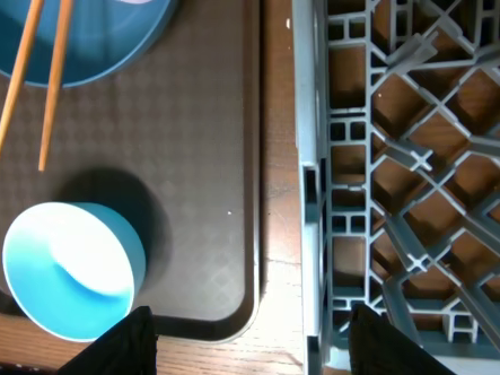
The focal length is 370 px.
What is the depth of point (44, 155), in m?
0.25
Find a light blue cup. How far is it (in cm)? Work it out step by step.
Position in the image: (72, 255)
Edges: (5, 270), (144, 274)
Apparent span = √((144 - 5)² + (274 - 270)²) = 139 px
Actual span ≈ 12.0 cm
Distance from the camera = focal length × actual span / apparent span = 370 × 12.0 / 139 = 31.9 cm
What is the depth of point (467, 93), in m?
0.25
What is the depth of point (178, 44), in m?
0.28
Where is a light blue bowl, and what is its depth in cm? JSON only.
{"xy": [115, 28], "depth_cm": 28.4}
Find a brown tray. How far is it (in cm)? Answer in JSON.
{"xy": [155, 136], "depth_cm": 30.0}
